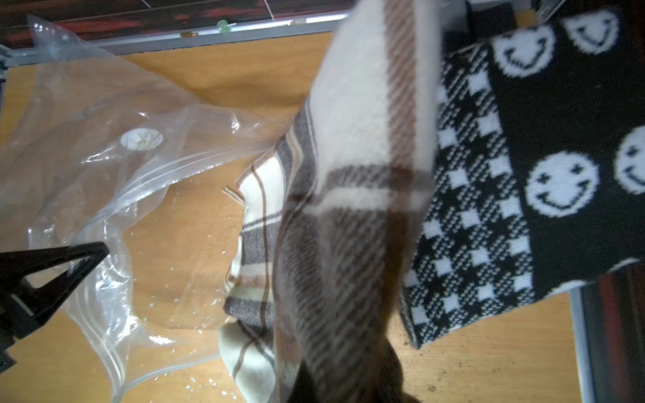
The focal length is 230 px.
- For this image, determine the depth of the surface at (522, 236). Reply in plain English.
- Depth: 10 inches.
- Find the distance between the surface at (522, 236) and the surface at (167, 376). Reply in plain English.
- Just about 23 inches.
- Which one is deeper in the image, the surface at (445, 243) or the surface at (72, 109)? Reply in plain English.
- Looks like the surface at (72, 109).
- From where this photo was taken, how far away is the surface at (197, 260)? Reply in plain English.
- Depth: 16 inches.
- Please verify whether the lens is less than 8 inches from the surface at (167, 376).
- No
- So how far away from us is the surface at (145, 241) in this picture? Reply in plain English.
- Roughly 17 inches from the viewpoint.
